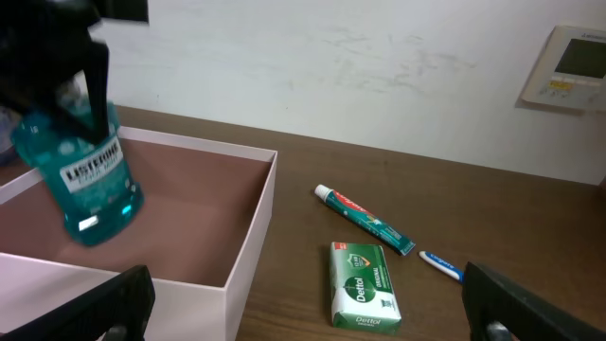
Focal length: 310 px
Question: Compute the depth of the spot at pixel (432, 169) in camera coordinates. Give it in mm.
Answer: about 578 mm

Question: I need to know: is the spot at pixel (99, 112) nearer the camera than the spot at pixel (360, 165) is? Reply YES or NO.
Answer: YES

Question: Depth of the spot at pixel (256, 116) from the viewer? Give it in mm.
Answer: about 625 mm

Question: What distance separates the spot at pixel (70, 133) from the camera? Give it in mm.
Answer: about 238 mm

